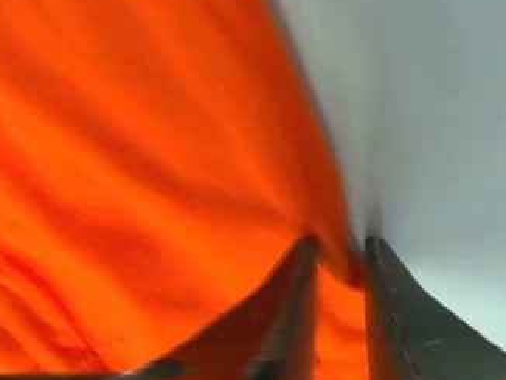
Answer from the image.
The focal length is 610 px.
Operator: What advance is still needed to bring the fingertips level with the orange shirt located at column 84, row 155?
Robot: 0.023 metres
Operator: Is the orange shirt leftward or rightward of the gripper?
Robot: Left
